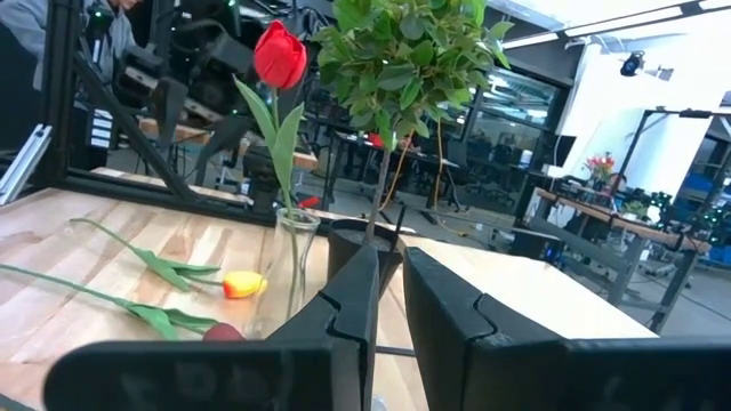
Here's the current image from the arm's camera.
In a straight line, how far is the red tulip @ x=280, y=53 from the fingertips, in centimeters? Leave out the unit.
22.9
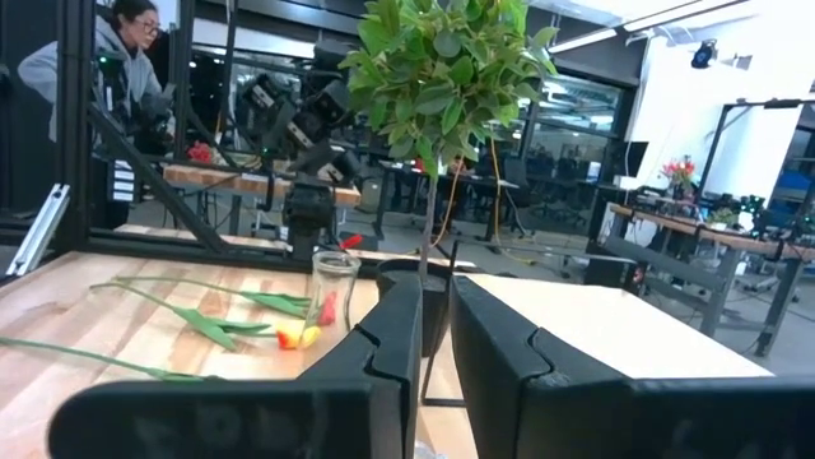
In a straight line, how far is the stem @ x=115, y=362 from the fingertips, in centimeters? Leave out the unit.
44.4
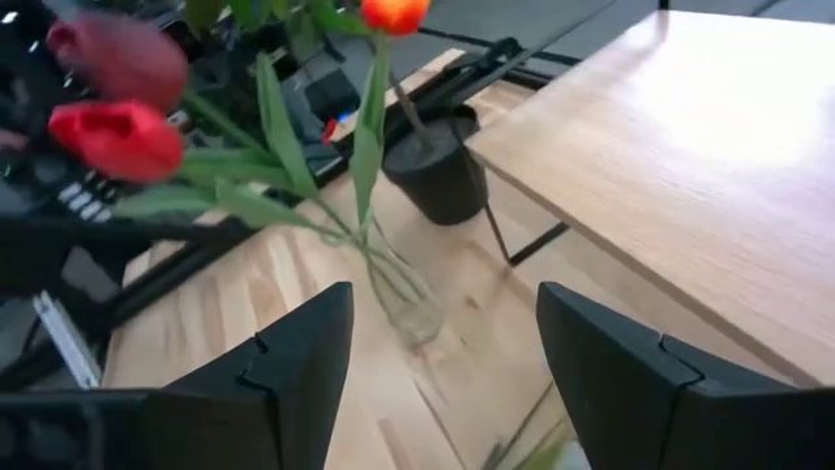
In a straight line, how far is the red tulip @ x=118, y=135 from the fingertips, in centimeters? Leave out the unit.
15.3
